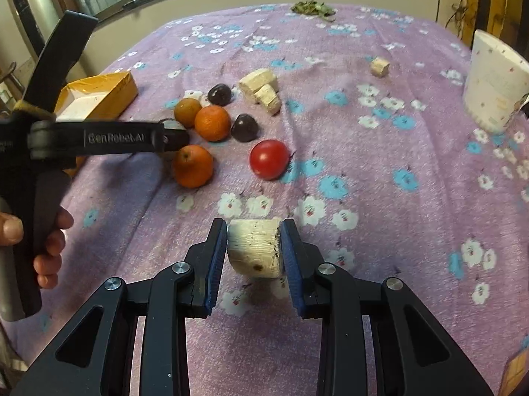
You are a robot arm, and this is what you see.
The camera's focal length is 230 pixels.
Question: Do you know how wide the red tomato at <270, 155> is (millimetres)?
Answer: 29

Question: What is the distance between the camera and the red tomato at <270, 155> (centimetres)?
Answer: 16.3

